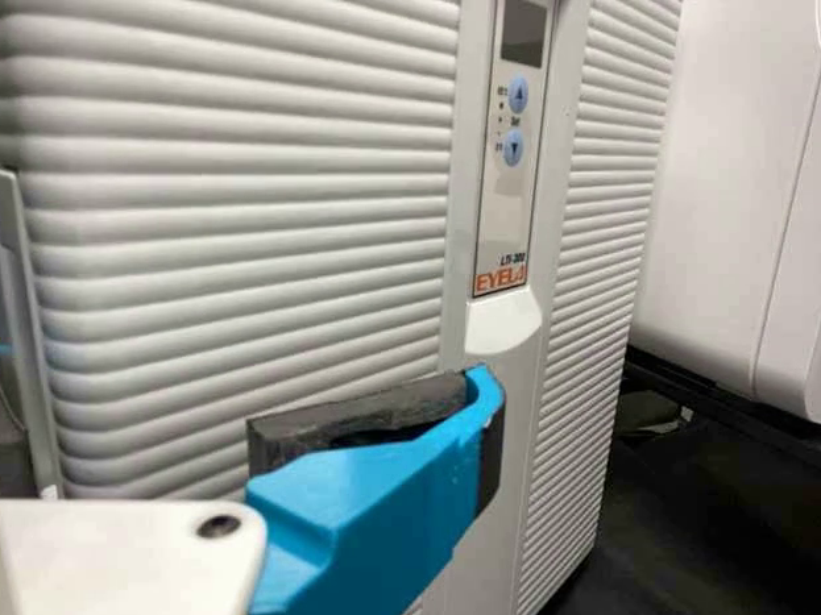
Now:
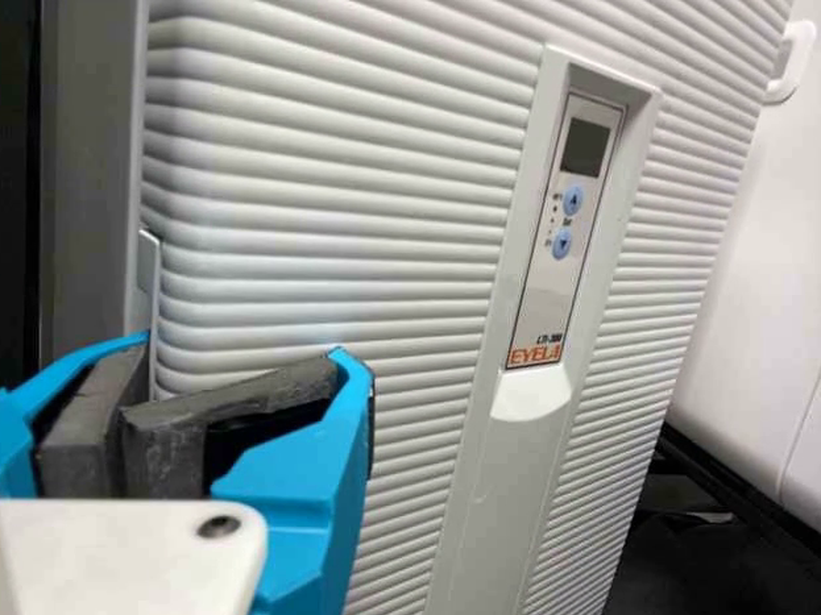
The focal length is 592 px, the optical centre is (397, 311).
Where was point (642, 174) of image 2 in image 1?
[584, 60]
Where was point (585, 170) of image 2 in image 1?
[527, 59]
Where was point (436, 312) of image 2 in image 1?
[391, 239]
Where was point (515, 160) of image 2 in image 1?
[453, 43]
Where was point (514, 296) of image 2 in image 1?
[472, 214]
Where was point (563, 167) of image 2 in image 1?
[503, 56]
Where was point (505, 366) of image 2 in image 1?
[472, 295]
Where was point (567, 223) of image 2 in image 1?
[515, 122]
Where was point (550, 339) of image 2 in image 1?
[513, 259]
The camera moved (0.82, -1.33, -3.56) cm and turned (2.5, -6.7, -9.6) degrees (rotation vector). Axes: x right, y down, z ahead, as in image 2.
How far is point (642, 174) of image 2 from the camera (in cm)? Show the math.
Same point in image 1: (584, 60)
Lens distortion: small
Corrected for the turn = (584, 60) rotated by (-2.5, 6.7, 9.6) degrees = (699, 120)
Disparity in x = 699 - 642 = 57 px
Pixels from centre = 699 - 397 = 302 px
Depth = (focal length × move right - pixels from centre × move ahead) / disparity = (592 × 0.82 - 302 × (-3.56)) / 57 = (485.44 - (-1075.12)) / 57 = 1560.56 / 57 = 27.4 cm
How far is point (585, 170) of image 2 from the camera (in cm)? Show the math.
Same point in image 1: (527, 59)
Lens distortion: small
Corrected for the turn = (527, 59) rotated by (-2.5, 6.7, 9.6) degrees = (638, 112)
Disparity in y = 112 - 170 = -58 px
Pixels from centre = 112 - 311 = -199 px
Depth = (focal length × move down - pixels from centre × move ahead) / disparity = (592 × (-1.33) - (-199) × (-3.56)) / (-58) = (-787.36 - 708.44) / (-58) = -1495.8 / (-58) = 25.8 cm
